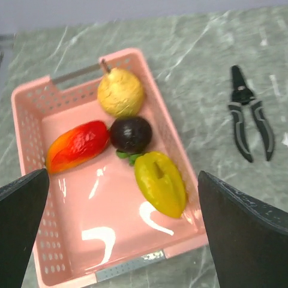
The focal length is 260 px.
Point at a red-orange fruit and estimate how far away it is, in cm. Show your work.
Position in the image: (78, 144)
Endpoints: (46, 162), (108, 130)
Span in pixels = sqrt((108 - 46)^2 + (162 - 130)^2) = 70 px
True span ≈ 10.8 cm
Distance = focal length * true span / span in pixels = 260 * 10.8 / 70 = 40.1 cm
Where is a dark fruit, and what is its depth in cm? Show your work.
Position in the image: (130, 134)
Endpoints: (110, 135), (152, 135)
Span in pixels = 152 - 110 = 42 px
True span ≈ 6.3 cm
Distance = focal length * true span / span in pixels = 260 * 6.3 / 42 = 39.0 cm
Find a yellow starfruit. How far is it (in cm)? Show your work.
Position in the image: (160, 183)
Endpoints: (142, 153), (181, 214)
Span in pixels = sqrt((181 - 142)^2 + (214 - 153)^2) = 72 px
True span ≈ 9.8 cm
Distance = focal length * true span / span in pixels = 260 * 9.8 / 72 = 35.4 cm
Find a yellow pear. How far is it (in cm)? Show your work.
Position in the image: (119, 91)
Endpoints: (99, 84), (143, 103)
Span in pixels = sqrt((143 - 99)^2 + (103 - 84)^2) = 48 px
True span ≈ 7.4 cm
Distance = focal length * true span / span in pixels = 260 * 7.4 / 48 = 40.1 cm
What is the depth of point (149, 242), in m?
0.36
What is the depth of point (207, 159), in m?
0.40
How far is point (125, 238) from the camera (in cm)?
37.0
